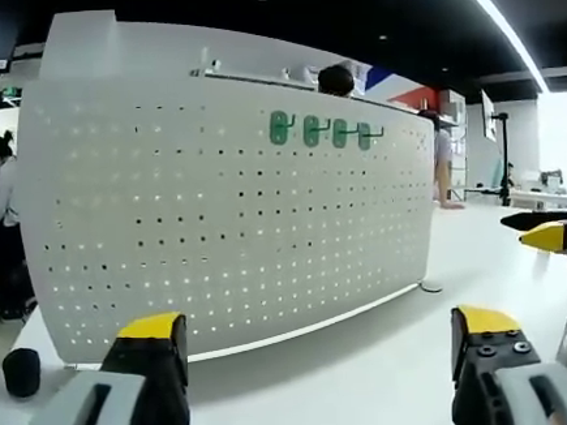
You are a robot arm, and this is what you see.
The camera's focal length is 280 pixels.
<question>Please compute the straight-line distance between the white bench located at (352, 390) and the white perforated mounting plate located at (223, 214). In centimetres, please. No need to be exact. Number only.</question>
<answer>27</answer>
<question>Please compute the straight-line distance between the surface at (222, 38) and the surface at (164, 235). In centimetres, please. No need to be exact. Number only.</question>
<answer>293</answer>
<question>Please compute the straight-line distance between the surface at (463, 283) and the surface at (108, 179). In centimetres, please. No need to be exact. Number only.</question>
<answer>70</answer>
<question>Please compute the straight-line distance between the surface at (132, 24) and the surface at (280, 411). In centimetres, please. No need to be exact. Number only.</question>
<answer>320</answer>
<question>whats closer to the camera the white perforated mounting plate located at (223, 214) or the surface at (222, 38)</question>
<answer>white perforated mounting plate located at (223, 214)</answer>
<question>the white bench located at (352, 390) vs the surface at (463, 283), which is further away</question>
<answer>surface at (463, 283)</answer>
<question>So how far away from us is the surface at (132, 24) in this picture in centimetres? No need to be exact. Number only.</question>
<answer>204</answer>
